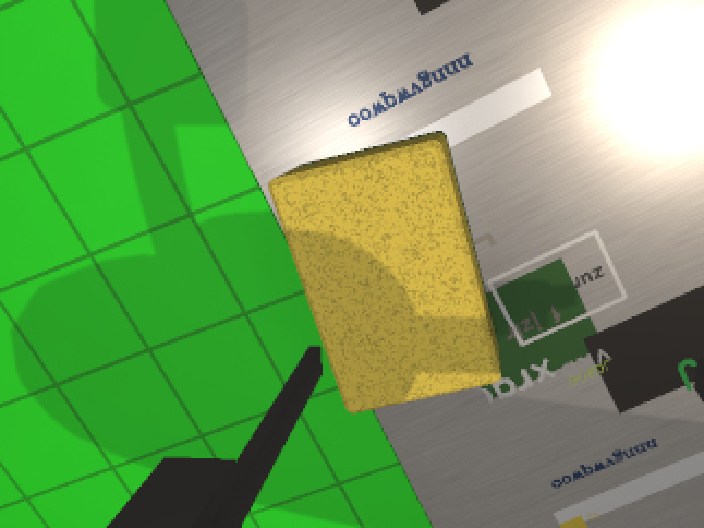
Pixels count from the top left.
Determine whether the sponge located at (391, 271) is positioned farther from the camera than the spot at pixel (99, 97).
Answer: no
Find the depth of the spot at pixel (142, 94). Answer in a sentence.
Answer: The range from the camera to the spot at pixel (142, 94) is 21.7 centimeters.
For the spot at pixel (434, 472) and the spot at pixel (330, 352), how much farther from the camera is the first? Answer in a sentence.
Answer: The depth of the spot at pixel (434, 472) exceeds that of the spot at pixel (330, 352) by 4.8 centimeters.
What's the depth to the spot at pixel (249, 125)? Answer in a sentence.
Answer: From the lens, the spot at pixel (249, 125) is about 21.4 centimeters away.
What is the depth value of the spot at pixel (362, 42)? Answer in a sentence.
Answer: The spot at pixel (362, 42) lies at roughly 19.4 centimeters from the camera.
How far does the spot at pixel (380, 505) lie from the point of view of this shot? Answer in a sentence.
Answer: The spot at pixel (380, 505) is at a depth of 26.0 centimeters.
